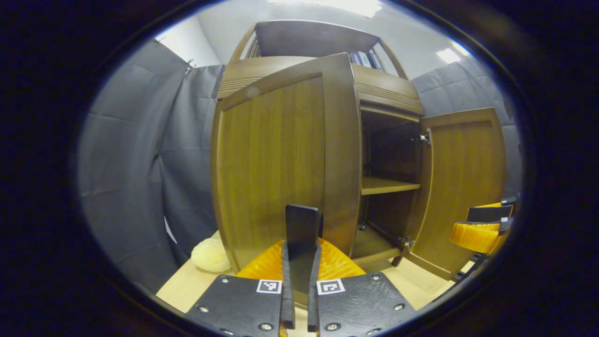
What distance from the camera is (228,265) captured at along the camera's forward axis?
38.9cm

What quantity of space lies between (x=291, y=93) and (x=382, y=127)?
518 mm

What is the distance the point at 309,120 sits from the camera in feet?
0.497

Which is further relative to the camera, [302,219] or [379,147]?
[379,147]

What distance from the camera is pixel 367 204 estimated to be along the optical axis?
72.4cm

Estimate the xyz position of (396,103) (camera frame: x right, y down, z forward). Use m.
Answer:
(0.271, -0.212, 0.311)

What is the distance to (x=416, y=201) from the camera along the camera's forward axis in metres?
0.372

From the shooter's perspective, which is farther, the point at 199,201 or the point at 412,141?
the point at 199,201

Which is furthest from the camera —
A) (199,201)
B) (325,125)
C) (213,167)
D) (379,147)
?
(199,201)

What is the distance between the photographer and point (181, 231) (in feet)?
2.181

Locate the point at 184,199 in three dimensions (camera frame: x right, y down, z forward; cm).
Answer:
(-69.1, 19.5, 69.6)

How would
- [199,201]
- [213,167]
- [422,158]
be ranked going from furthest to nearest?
[199,201] > [422,158] > [213,167]

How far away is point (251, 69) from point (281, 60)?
0.281 ft

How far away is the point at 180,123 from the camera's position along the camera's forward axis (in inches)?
27.32

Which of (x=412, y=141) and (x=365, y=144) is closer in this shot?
(x=412, y=141)

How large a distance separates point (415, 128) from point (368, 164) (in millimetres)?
359

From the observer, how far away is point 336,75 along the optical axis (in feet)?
0.420

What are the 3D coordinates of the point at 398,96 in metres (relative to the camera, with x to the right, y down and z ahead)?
(0.292, -0.245, 0.311)

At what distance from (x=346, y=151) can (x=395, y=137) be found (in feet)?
1.614

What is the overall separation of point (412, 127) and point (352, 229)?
1.516ft

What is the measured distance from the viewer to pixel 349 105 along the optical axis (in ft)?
0.419

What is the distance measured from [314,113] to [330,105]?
0.81 inches

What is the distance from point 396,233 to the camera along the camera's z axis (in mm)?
458
